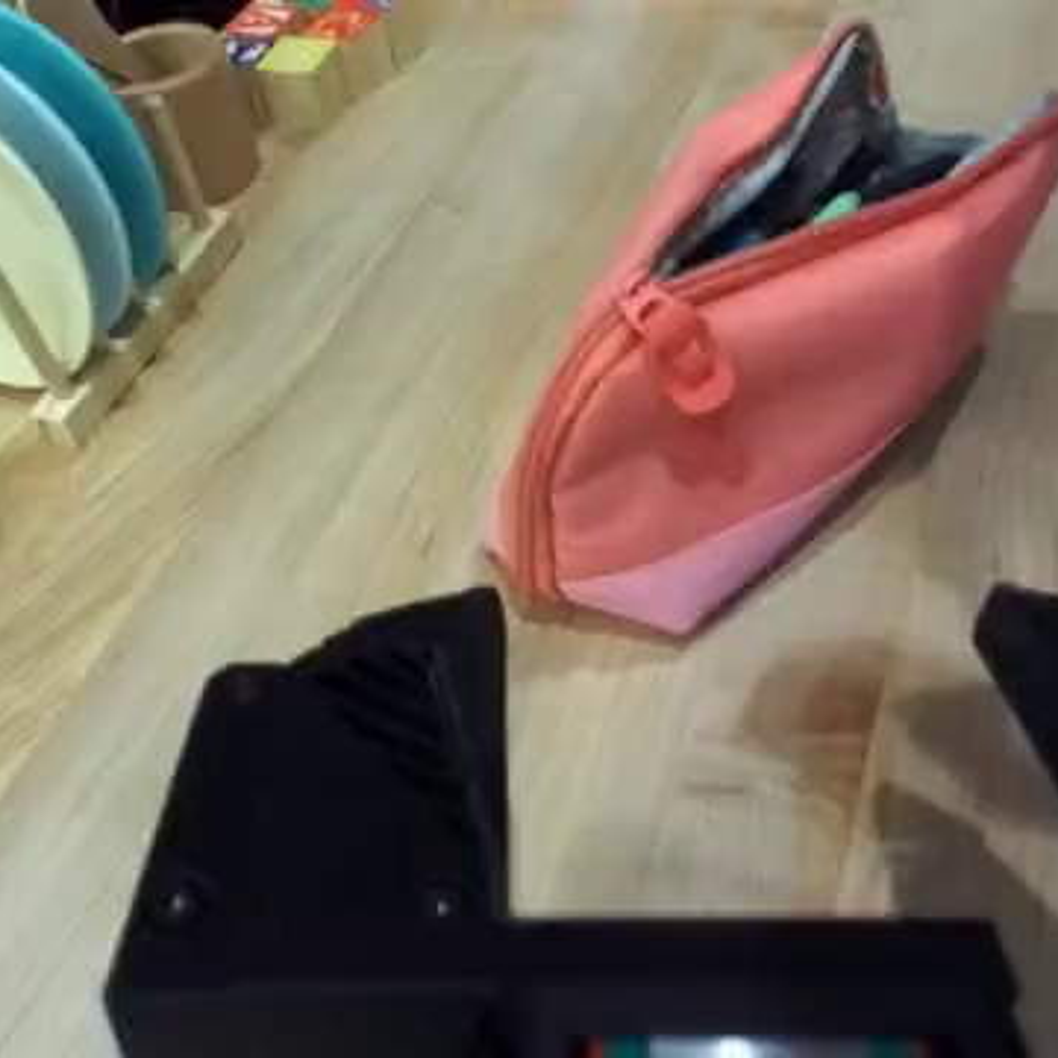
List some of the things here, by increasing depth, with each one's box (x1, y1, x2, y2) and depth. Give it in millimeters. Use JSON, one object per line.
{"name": "brown cup", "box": [118, 21, 259, 212], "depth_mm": 456}
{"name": "wooden block", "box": [256, 35, 350, 132], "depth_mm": 496}
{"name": "wooden block", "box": [306, 12, 397, 97], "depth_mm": 513}

